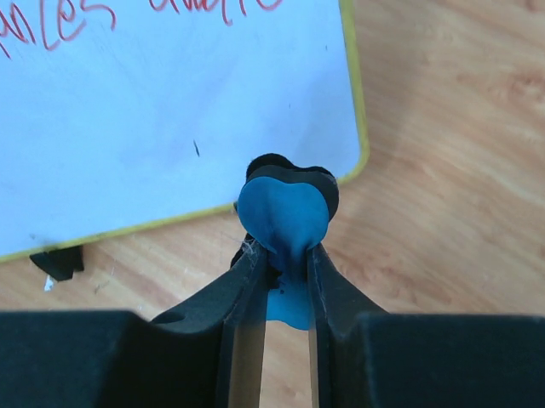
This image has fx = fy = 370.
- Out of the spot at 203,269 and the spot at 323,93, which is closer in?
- The spot at 323,93
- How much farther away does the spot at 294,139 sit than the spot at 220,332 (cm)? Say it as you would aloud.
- Seventeen centimetres
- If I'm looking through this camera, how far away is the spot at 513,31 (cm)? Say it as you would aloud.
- Twenty-six centimetres
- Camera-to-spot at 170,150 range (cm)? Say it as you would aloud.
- Twenty-three centimetres
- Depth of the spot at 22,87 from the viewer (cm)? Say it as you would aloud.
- Twenty centimetres
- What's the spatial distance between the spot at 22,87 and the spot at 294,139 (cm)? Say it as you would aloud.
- Fifteen centimetres
